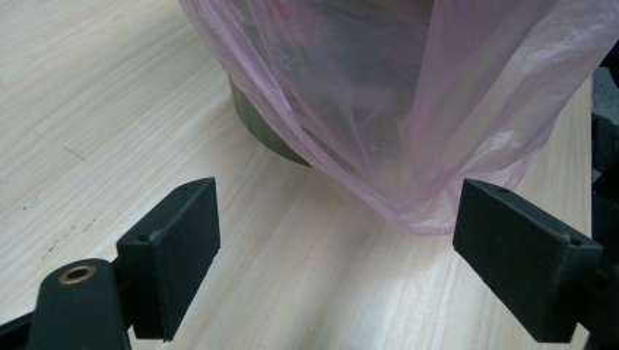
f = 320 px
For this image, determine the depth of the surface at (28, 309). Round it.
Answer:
Depth: 0.15 metres.
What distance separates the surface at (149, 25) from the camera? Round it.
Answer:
Estimated at 0.29 metres.
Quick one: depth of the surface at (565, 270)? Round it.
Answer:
About 0.06 metres from the camera.
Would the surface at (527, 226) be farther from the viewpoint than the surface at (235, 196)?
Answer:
no
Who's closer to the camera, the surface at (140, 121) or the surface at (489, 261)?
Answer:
The surface at (489, 261), I think.
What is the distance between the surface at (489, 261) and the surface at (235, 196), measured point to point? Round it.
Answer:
Roughly 0.15 metres.
